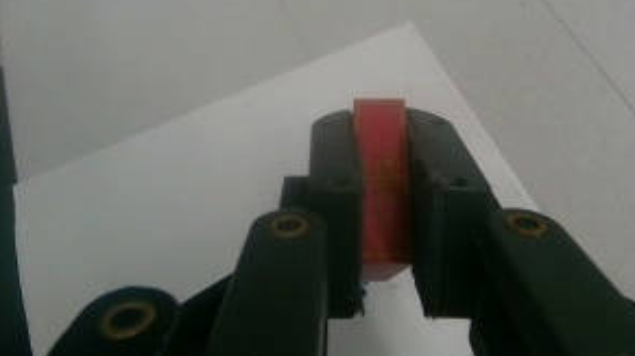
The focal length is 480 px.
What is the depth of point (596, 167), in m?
0.151
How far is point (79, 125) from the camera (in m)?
0.165
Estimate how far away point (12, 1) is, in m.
0.191
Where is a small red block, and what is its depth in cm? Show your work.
Position in the image: (380, 149)
Endpoints: (380, 98), (383, 278)
Size in pixels = √((383 − 380)² + (278 − 98)²) = 180 px
Real size ≈ 3.9 cm
Depth = focal length × real size ÷ size in pixels = 480 × 3.9 ÷ 180 = 10.4 cm
